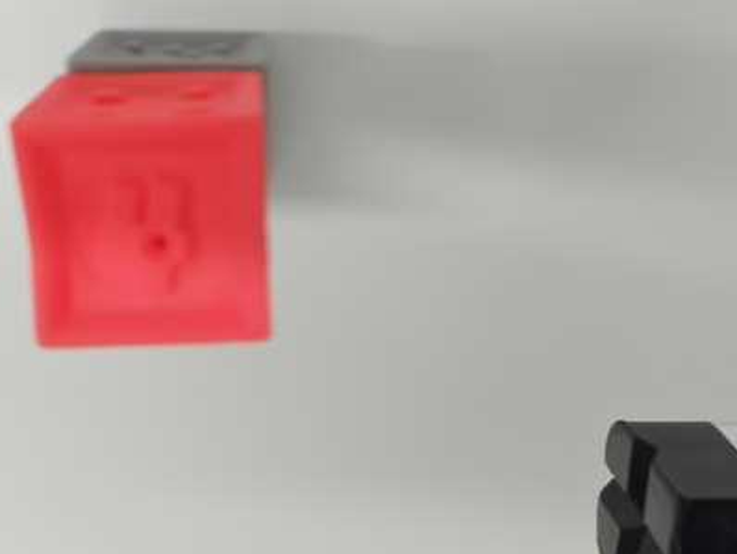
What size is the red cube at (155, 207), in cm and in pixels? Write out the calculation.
Actual span: about 5.2 cm
Edges: (26, 210), (265, 205)
Span in pixels = sqrt((265 - 26)^2 + (210 - 205)^2) = 239 px
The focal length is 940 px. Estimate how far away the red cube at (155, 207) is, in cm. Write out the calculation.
Depth = focal length * actual span / span in pixels = 940 * 5.2 / 239 = 20.5 cm
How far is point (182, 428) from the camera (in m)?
0.340
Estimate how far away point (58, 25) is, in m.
0.301
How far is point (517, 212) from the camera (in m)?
0.316
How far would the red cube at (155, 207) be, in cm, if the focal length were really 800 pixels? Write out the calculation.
Depth = focal length * actual span / span in pixels = 800 * 5.2 / 239 = 17.4 cm
